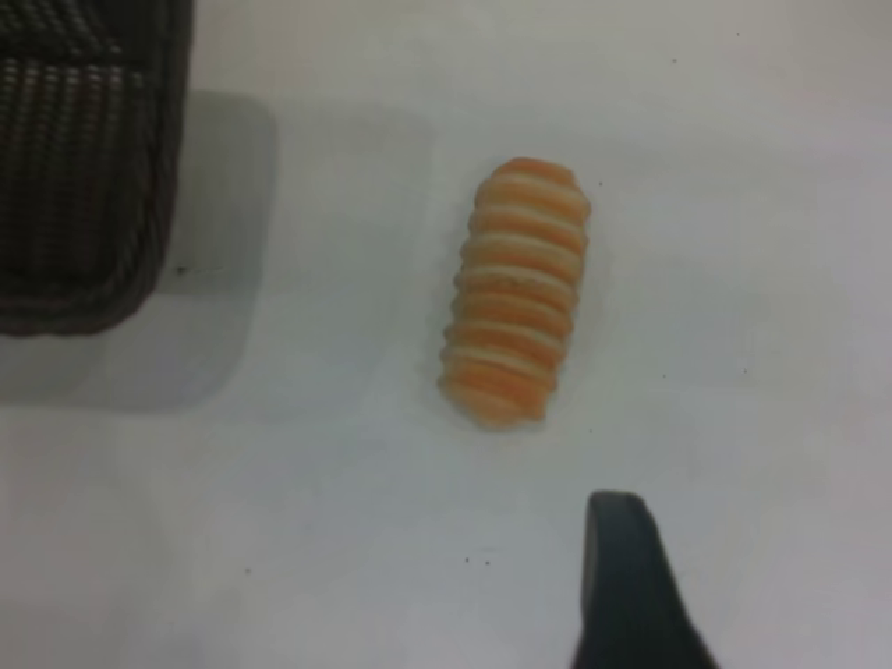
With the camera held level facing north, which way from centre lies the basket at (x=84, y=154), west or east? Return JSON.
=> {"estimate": "west"}
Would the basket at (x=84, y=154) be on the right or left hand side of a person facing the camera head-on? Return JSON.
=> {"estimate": "right"}
